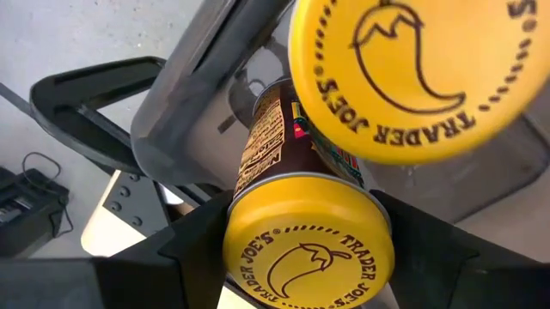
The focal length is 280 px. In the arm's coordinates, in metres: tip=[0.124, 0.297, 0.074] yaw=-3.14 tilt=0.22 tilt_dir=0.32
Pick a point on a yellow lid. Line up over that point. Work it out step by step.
Yellow lid: pixel (308, 250)
Where the gripper would land: (303, 206)
Gap right in the picture: about 0.006 m
Gap up in the picture: about 0.013 m (as if seen from straight overhead; perspective puts the point's pixel below the landing spot)
Picture right, in the arm's axes = (cos(yaw), sin(yaw)) = (cos(-3.14), sin(-3.14)) = (-1.000, -0.002)
Picture up, in the arm's axes = (-sin(yaw), cos(yaw)) = (0.002, -1.000)
Move = gap right * picture right + gap up * picture up = 0.006 * (-1.000, -0.002) + 0.013 * (0.002, -1.000) = (-0.006, -0.013) m
Goal = tip + move = (0.124, 0.297) + (-0.006, -0.013) = (0.118, 0.284) m
Distance to move = sqrt((-0.006)^2 + (-0.013)^2) = 0.014 m
Lined up before moving (within 0.02 m)? 0.014 < 0.02, so yes
